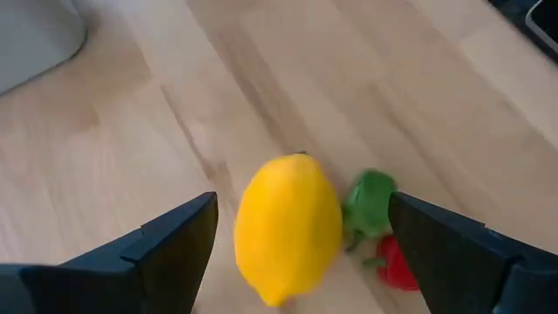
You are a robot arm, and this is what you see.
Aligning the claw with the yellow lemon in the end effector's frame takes 1 cm left and 1 cm down.
